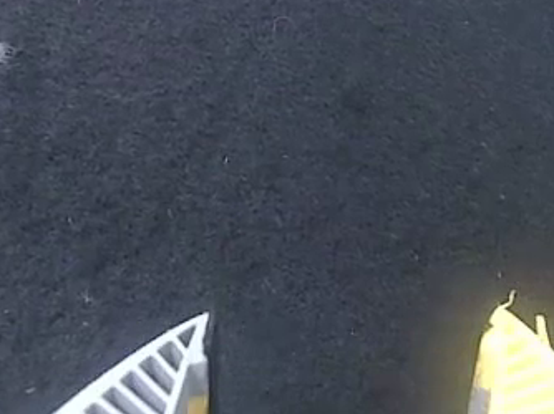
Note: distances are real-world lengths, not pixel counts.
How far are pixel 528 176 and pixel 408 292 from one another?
64mm

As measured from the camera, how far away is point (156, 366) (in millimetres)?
115

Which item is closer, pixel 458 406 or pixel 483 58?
pixel 458 406

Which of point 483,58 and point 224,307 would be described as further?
point 483,58

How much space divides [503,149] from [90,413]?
0.18 metres

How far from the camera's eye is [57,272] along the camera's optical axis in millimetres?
194

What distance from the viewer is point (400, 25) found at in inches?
10.61

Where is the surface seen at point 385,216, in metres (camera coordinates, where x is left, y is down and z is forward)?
(-0.032, 0.003, 0.222)

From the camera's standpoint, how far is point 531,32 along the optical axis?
0.28 m

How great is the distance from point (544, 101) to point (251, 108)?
10.5cm

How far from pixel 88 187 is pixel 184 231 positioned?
29mm

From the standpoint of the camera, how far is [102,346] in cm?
18.4

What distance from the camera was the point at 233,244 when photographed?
0.21m

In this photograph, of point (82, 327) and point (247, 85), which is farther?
point (247, 85)

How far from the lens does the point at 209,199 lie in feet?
0.70

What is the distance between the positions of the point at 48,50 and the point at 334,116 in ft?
0.29

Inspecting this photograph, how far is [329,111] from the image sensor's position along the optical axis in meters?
0.24

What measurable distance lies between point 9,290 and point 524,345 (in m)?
0.13

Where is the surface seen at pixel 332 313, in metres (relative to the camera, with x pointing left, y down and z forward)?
(-0.015, 0.029, 0.200)

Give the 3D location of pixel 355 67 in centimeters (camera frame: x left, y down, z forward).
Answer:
(-2.7, -4.7, 25.4)

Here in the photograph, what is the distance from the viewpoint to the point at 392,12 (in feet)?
0.90
